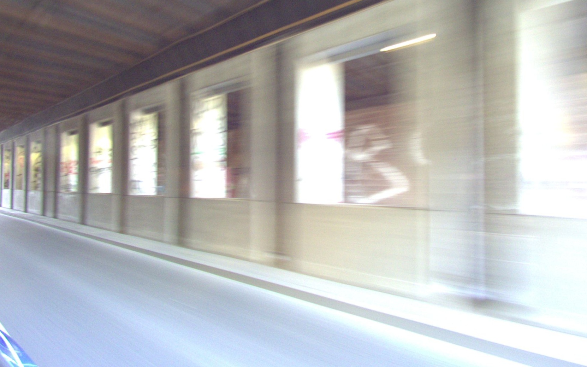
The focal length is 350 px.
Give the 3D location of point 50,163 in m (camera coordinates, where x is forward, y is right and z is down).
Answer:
(14.68, -10.15, -0.81)

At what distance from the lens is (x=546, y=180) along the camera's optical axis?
3.53m

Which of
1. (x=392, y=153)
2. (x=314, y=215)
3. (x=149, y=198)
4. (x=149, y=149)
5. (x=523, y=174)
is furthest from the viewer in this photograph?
(x=392, y=153)

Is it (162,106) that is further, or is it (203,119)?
(162,106)

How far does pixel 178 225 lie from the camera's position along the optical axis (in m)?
8.42

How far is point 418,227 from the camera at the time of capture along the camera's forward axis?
4371mm

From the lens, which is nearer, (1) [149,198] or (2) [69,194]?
(1) [149,198]

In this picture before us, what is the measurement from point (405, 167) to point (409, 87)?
7103 mm

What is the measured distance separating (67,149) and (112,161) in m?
5.03

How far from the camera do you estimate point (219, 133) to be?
8.00 m

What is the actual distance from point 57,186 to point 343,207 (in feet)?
44.8

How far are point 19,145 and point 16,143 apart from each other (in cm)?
90

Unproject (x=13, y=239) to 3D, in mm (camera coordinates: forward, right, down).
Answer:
(9982, -7931, 1533)

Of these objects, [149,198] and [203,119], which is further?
[149,198]

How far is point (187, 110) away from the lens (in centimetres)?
802

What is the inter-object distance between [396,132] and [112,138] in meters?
8.78

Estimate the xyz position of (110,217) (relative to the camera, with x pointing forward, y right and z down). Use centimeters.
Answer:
(1052, -547, 100)

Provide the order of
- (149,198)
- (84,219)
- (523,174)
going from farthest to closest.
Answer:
1. (84,219)
2. (149,198)
3. (523,174)

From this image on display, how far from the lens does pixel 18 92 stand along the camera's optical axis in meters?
12.8

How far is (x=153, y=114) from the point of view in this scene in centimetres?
950

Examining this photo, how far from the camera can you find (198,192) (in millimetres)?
7615

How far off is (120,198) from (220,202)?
502 cm

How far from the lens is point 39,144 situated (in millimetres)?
16740
